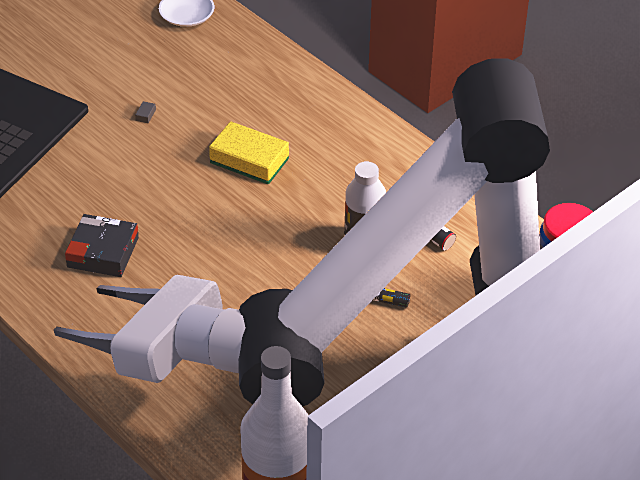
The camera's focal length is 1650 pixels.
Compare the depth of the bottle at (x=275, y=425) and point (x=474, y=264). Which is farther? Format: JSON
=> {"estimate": "point (x=474, y=264)"}
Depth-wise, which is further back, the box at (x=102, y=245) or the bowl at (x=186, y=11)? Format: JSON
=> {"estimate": "bowl"}
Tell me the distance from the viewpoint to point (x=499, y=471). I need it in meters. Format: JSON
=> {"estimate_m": 1.88}
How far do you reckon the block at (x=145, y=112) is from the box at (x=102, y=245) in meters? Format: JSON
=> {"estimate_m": 0.28}
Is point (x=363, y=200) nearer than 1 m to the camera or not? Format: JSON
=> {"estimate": false}
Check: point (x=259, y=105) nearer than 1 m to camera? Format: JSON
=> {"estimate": false}
